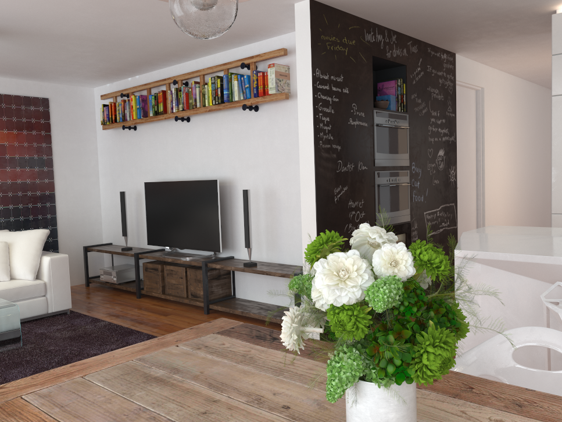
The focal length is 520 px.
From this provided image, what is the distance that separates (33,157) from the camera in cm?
610

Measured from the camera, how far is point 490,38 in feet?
16.0

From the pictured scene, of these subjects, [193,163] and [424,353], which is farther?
[193,163]

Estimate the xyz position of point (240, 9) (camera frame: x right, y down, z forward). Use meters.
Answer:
(-0.29, -1.48, 3.79)

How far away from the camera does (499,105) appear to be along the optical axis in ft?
21.2

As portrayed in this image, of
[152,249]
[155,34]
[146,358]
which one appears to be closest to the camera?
[146,358]

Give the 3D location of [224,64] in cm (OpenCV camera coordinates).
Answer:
(-52, -136, 480)

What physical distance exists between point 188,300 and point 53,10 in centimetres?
281

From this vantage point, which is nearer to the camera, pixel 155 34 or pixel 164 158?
pixel 155 34

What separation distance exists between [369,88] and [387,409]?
142 inches

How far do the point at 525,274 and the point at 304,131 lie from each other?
1.84m

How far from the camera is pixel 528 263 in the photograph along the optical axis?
240 centimetres

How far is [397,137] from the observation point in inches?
179

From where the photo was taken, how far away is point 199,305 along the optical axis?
499 centimetres

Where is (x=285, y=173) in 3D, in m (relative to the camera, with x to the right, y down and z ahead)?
(0.04, -0.34, 4.60)

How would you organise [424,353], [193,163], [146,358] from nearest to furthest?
[424,353], [146,358], [193,163]

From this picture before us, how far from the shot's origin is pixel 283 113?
15.0 ft

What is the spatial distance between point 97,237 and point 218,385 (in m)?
5.85

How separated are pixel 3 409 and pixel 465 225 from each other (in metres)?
5.49

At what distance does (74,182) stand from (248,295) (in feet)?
9.72

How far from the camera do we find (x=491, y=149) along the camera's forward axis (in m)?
6.29

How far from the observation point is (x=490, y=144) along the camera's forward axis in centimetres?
625
